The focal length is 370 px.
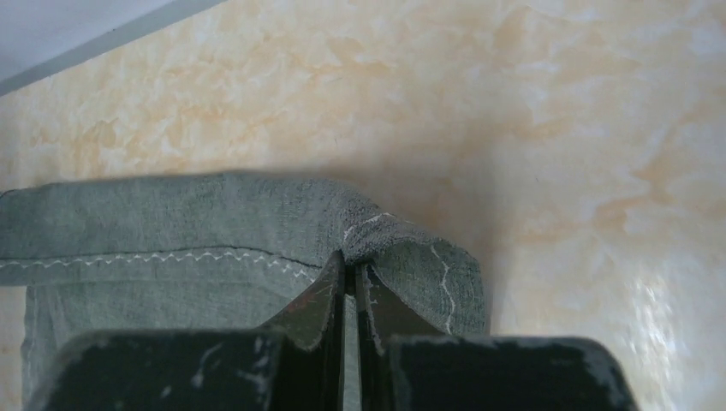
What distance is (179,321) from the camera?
31.0cm

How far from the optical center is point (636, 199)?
6.49 inches

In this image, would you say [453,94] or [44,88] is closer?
[453,94]

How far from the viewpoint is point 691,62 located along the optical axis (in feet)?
0.515

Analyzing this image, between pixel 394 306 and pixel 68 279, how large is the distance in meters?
0.422

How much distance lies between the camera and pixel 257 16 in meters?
0.268

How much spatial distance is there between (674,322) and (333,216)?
0.168 metres

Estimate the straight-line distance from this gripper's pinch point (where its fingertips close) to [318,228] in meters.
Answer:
0.082

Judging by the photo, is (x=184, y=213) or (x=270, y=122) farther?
(x=184, y=213)

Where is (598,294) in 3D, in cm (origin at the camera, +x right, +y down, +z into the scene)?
(10.9, 4.0, 17.1)

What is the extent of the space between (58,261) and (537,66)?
0.464 m

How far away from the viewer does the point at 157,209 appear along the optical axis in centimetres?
31.7

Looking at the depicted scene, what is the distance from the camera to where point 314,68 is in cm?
24.5

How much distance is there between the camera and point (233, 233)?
0.918ft

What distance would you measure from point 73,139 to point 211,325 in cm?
26.0

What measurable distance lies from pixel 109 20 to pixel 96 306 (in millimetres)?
278

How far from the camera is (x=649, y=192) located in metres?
0.163

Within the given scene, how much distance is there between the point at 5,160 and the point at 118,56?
0.809 ft

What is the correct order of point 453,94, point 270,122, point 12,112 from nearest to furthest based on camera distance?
point 453,94
point 270,122
point 12,112

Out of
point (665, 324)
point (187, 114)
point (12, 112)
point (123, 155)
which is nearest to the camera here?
point (665, 324)

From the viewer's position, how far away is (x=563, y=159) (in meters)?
0.178

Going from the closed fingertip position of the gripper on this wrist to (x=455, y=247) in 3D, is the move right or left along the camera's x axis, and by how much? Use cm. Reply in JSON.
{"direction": "right", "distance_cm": 5.3}

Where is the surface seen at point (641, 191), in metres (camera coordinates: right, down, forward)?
(0.125, -0.007, 0.164)

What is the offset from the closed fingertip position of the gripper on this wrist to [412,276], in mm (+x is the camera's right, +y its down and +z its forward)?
(31, 17, 54)

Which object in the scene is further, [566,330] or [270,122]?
[270,122]

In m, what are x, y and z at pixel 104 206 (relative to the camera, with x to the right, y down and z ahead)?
(-0.248, -0.001, 0.351)

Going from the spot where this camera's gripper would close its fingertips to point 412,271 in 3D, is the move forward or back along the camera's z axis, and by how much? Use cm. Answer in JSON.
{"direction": "forward", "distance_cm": 5.3}
